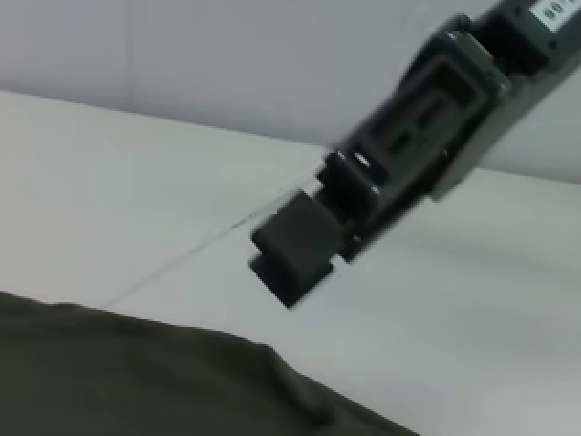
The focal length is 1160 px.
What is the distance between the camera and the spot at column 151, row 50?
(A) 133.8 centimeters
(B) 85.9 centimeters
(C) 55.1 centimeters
B
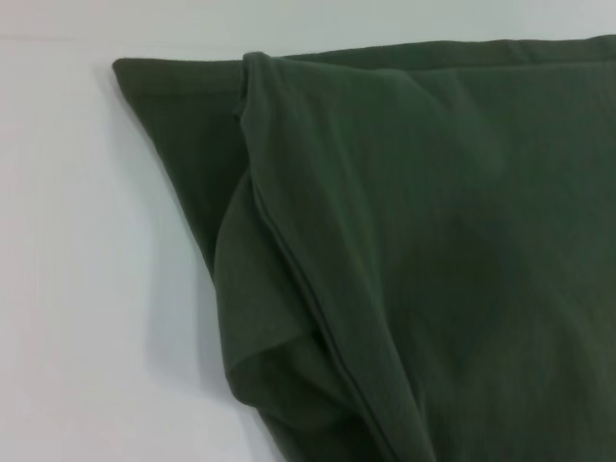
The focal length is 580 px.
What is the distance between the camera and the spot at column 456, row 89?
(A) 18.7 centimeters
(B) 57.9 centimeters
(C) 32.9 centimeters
C
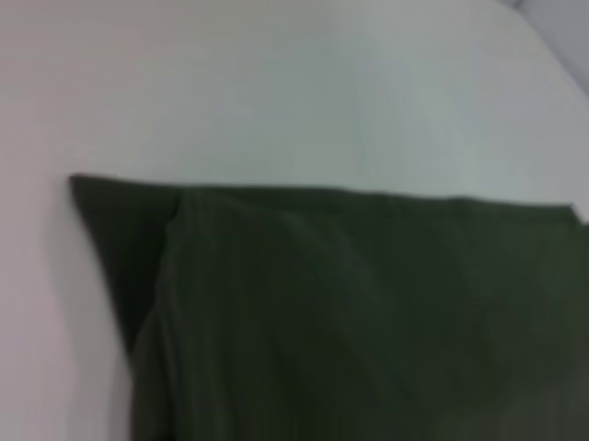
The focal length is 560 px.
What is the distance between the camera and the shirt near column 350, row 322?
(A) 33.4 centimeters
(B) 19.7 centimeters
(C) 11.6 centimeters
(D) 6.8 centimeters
A
